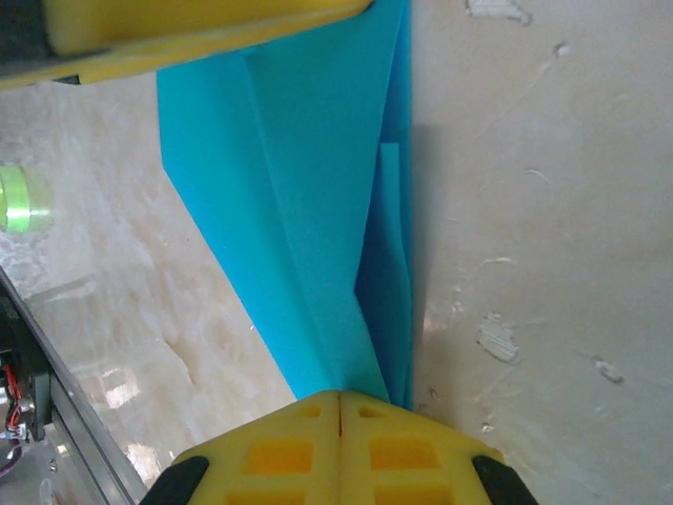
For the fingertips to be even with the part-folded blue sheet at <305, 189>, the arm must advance 22 mm.
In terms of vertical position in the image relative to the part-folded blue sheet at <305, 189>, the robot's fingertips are further down.
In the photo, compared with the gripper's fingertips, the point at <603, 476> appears lower.
